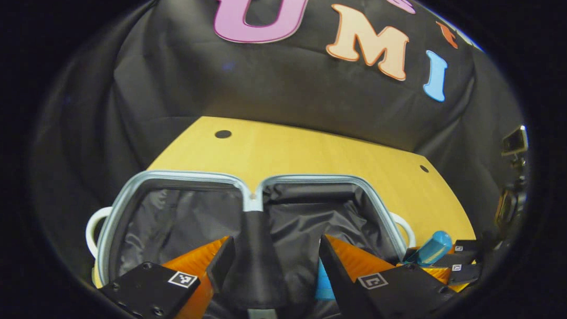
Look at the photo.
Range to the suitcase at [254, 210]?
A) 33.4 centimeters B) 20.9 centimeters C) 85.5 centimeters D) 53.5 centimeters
B
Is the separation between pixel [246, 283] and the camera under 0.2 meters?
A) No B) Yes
B
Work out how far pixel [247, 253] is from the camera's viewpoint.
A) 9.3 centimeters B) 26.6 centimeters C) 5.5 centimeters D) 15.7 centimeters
D
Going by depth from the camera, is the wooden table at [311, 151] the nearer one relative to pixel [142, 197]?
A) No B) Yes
A
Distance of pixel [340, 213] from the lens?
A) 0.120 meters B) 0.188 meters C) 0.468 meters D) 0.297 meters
D
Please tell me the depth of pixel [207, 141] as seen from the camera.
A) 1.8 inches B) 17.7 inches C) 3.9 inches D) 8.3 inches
B
